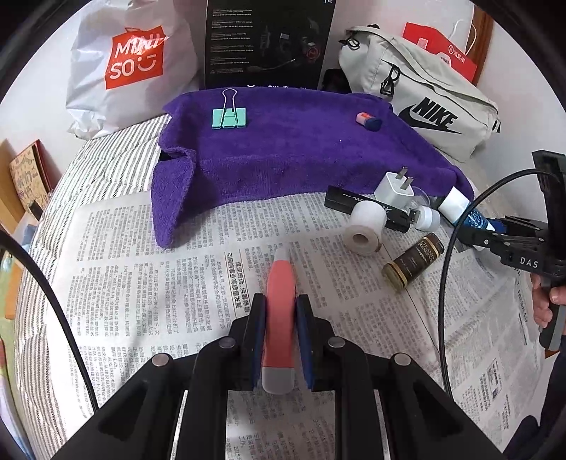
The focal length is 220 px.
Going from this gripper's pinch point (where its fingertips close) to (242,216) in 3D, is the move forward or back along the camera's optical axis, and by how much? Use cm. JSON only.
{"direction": "forward", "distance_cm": 3.3}

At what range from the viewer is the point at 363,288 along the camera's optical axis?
140mm

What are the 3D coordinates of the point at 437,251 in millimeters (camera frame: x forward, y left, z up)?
(155, -140, -5)

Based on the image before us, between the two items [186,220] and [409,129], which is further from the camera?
[409,129]

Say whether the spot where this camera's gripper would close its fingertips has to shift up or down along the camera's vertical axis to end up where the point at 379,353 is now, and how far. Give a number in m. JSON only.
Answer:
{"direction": "down", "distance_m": 0.032}

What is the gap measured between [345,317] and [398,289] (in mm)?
48

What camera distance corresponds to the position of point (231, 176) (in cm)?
14.9

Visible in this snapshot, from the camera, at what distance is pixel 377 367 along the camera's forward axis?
0.213 feet

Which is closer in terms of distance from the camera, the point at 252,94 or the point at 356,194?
the point at 356,194

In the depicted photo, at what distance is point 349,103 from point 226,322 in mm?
365

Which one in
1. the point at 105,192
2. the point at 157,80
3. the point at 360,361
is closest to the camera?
the point at 360,361

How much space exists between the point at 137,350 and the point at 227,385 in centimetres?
7.8

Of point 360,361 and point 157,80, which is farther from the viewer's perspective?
point 157,80

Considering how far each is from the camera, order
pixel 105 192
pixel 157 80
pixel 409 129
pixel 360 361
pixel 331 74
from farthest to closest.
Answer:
pixel 331 74, pixel 409 129, pixel 157 80, pixel 105 192, pixel 360 361

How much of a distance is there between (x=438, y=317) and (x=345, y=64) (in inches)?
18.22

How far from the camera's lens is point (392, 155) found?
245mm

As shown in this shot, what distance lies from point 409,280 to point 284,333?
0.099 m

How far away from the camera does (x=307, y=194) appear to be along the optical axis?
184 millimetres

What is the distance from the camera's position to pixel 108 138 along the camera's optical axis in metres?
0.229

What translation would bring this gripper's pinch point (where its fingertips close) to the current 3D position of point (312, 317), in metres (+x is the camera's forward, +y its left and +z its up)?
(-0.038, -0.015, 0.003)

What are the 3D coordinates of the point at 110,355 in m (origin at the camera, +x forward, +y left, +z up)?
(0.091, 0.104, -0.068)

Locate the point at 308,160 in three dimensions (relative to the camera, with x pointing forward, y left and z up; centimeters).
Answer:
(15.5, -2.2, 6.5)

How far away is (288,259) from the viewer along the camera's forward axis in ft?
0.457

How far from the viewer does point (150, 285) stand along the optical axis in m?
0.122

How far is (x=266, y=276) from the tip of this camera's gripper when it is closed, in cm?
1.9

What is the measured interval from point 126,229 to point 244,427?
0.527 ft

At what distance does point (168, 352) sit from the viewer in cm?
10.2
